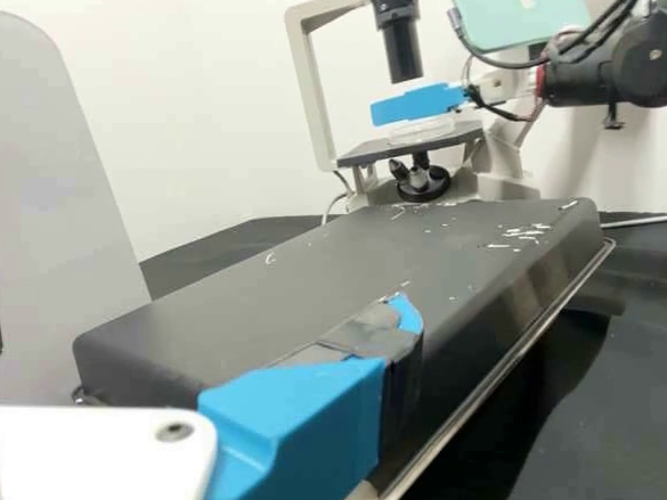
What's farther from the viewpoint: the surface at [200, 158] or the surface at [47, 23]? Answer in JSON.
Answer: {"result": "surface at [200, 158]"}
I'd like to know the distance between the surface at [297, 327] and the surface at [585, 441]. I need it in metres. Answer in JSON.
Answer: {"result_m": 0.192}
nearer the camera? the surface at [637, 177] or the surface at [585, 441]
Answer in JSON.
Answer: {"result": "surface at [585, 441]"}
As seen in the photo, which lies farther from the camera: the surface at [297, 327] or the surface at [397, 262]? Answer in JSON.
Answer: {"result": "surface at [397, 262]"}
Depth estimate for the surface at [566, 130], please. I need it in metres. Answer in JSON.
Answer: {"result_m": 0.736}
Measure the straight-line distance from the surface at [397, 262] to the surface at [637, 177]. I need it in metres. Answer in JSON.
Answer: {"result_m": 0.500}
Between the surface at [200, 158] and the surface at [566, 130], what's the distance in metres? Answer in JSON.
Answer: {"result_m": 0.777}
